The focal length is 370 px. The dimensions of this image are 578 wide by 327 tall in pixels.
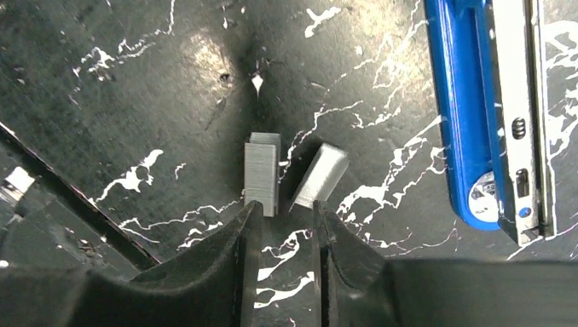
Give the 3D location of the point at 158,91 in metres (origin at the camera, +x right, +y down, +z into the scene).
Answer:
(-0.053, -0.029, 0.153)

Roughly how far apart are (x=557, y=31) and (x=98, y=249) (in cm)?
23.2

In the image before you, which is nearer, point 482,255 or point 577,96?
point 577,96

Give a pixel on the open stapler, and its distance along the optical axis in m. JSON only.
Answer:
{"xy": [463, 84], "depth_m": 0.142}

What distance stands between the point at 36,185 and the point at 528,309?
0.199m

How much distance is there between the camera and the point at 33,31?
144 millimetres

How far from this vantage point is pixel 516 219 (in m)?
0.144

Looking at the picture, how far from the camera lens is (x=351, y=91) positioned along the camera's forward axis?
0.154m

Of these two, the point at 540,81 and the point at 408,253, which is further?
the point at 408,253

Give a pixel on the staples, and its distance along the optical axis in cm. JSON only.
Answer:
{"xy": [261, 176], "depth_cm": 15.8}

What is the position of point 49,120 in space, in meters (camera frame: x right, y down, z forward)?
(-0.100, -0.018, 0.158)

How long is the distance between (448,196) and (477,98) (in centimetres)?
5.3

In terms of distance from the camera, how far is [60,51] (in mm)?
147

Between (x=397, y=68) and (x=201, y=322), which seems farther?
(x=397, y=68)

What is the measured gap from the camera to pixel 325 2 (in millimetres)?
139

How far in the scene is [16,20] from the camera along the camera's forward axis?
0.142 m

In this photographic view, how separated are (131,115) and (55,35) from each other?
0.039m

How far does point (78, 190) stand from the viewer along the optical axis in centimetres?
17.2

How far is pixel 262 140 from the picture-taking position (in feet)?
0.516
